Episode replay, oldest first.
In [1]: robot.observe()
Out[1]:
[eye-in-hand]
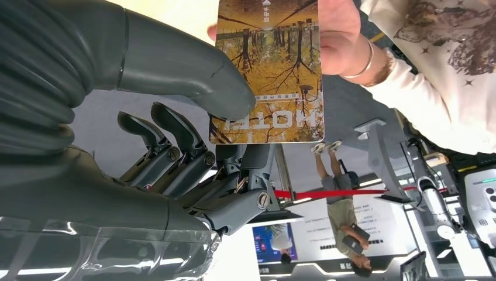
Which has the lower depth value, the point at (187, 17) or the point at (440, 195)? point at (187, 17)
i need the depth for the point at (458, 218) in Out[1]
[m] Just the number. 1.52
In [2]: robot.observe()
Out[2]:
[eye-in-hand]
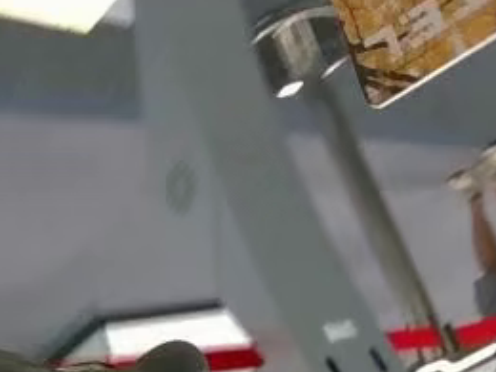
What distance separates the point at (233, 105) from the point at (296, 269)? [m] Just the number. 0.33
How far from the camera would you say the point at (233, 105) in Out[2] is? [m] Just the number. 1.49
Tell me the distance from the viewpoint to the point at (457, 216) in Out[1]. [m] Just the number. 1.53
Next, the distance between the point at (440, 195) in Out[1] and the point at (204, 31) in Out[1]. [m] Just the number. 1.80
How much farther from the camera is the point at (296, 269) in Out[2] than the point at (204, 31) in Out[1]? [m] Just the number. 0.91
